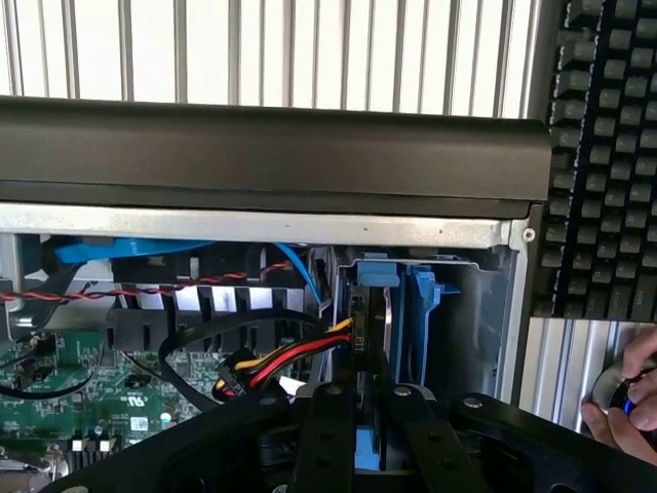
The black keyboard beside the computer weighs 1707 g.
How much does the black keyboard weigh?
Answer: 1707 g
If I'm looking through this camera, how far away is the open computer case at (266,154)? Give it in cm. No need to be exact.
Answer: 14
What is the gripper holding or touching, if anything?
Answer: It seems to be reaching for or touching a dark part between the blue plastic pieces in the drive bay.
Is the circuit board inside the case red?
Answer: No, it's green.
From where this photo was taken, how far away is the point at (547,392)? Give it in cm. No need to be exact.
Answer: 35
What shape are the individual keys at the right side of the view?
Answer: Roughly square
